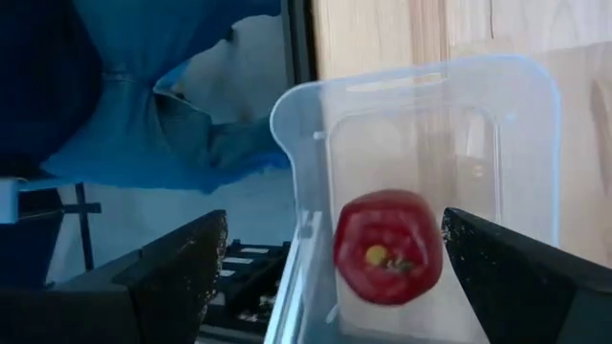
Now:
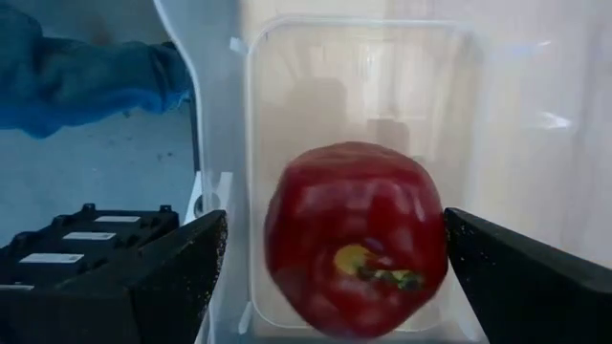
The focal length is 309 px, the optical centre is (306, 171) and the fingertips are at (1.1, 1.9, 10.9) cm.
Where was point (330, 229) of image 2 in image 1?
[363, 238]
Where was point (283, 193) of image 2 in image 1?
[340, 220]
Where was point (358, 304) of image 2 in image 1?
[382, 283]
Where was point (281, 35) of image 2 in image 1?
[347, 123]
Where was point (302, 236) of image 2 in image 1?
[348, 244]
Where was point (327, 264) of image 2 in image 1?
[362, 259]
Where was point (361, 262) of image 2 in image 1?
[382, 257]
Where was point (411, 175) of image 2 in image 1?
[414, 203]
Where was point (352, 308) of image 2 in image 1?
[380, 286]
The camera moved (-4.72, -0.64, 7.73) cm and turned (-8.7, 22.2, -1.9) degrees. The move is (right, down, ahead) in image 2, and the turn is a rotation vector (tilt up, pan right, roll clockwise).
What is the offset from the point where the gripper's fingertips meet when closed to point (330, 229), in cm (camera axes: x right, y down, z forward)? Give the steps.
Same point in image 1: (363, 238)
Lens distortion: small
With the camera's turn undone = (363, 238) rotated by (8.7, -22.2, 1.9) degrees = (240, 190)
Disparity in x = 240 - 330 = -90 px
Pixels from centre = 240 - 306 = -66 px
Depth = (focal length * move right - pixels from centre * move ahead) / disparity = (309 * (-4.72) - (-66) * 7.73) / (-90) = (-1458.48 - (-510.18)) / (-90) = -948.3 / (-90) = 10.5 cm
Right of the camera = (x - centre x) * depth / focal length = (330 - 306) * 10.5 / 309 = 0.8 cm
Down from the camera = (y - centre y) * depth / focal length = (229 - 171) * 10.5 / 309 = 2.0 cm
Offset = (right, down, depth) - fingertips = (0.8, 2.0, 10.5) - (1.1, 1.9, 10.9) = (-0.3, 0.1, -0.4) cm
Between the fingers? yes
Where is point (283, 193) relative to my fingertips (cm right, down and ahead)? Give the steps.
Same point in image 1: (340, 220)
Lens distortion: small
With the camera's turn undone = (340, 220) rotated by (8.7, -22.2, 1.9) degrees = (217, 172)
Disparity in x = 217 - 283 = -66 px
Pixels from centre = 217 - 306 = -89 px
Depth = (focal length * move right - pixels from centre * move ahead) / disparity = (309 * (-4.72) - (-89) * 7.73) / (-66) = (-1458.48 - (-687.97)) / (-66) = -770.51 / (-66) = 11.7 cm
Right of the camera = (x - centre x) * depth / focal length = (283 - 306) * 11.7 / 309 = -0.9 cm
Down from the camera = (y - centre y) * depth / focal length = (193 - 171) * 11.7 / 309 = 0.8 cm
Offset = (right, down, depth) - fingertips = (-0.9, 0.8, 11.7) - (1.1, 1.9, 10.9) = (-2.0, -1.1, 0.8) cm
Between the fingers? maybe
